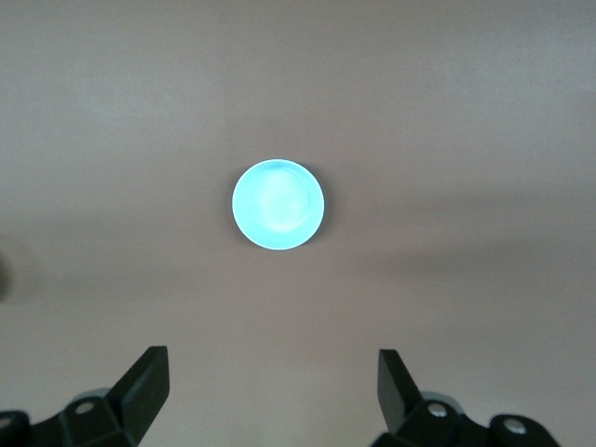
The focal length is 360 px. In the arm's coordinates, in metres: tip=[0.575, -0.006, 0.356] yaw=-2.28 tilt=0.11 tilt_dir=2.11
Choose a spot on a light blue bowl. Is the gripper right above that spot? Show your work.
Light blue bowl: at (278, 206)
Where the gripper would land: (299, 211)
Offset right in the picture ≈ -0.029 m
Offset up in the picture ≈ 0.006 m
Picture right, in the arm's axes = (cos(yaw), sin(yaw)) = (cos(-2.28), sin(-2.28)) = (-0.651, -0.759)
Picture up, in the arm's axes = (-sin(yaw), cos(yaw)) = (0.759, -0.651)
Move = offset right · picture right + offset up · picture up = -0.029 · (-0.651, -0.759) + 0.006 · (0.759, -0.651) = (0.023, 0.018) m
Goal = tip + move = (0.575, -0.006) + (0.023, 0.018) = (0.598, 0.012) m
Length of the move = √(0.023² + 0.018²) = 0.029 m
Lined up (within 0.02 m)? 0.029 ≥ 0.02, so no
